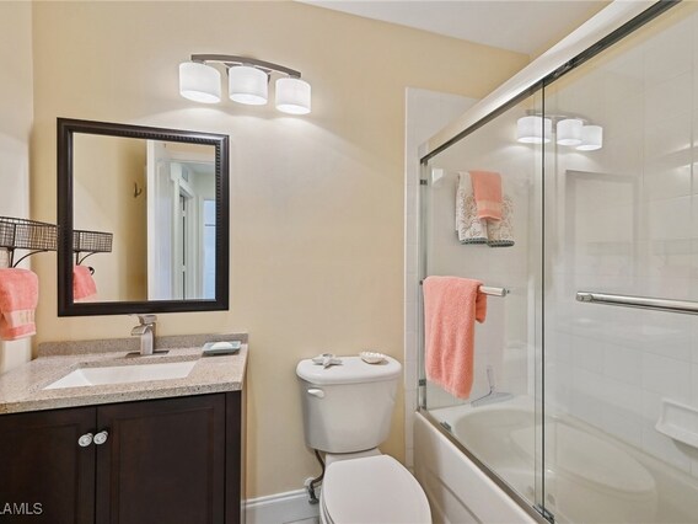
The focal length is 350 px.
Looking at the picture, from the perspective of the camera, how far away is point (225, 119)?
5.48 ft

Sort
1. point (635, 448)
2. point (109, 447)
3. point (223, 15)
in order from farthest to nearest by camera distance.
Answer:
point (223, 15), point (635, 448), point (109, 447)

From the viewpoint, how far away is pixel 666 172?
4.20 feet

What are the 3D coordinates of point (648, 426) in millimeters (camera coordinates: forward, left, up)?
(1392, -1183, -650)

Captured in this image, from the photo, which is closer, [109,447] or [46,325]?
[109,447]

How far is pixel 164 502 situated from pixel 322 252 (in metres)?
1.14

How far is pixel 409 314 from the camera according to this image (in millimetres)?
1914

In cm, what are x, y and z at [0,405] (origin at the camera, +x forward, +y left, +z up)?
(102, 100, -41)

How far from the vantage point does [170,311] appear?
161 cm

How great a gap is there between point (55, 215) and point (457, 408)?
6.47ft

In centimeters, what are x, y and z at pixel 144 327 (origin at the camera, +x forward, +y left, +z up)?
(152, 88, -28)

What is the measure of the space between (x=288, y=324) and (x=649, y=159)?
5.36ft

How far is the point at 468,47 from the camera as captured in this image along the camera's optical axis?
6.71 ft

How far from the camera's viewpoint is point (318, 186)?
178 centimetres

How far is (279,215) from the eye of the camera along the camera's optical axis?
173 centimetres

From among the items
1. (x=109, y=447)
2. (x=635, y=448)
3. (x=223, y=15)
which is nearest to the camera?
(x=109, y=447)

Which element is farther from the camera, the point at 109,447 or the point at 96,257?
the point at 96,257

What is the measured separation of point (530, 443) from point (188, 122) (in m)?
2.02

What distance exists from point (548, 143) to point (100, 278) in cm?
192

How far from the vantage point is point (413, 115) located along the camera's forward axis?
1928 mm

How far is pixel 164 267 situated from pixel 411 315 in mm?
1243

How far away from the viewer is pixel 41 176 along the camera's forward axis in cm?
148
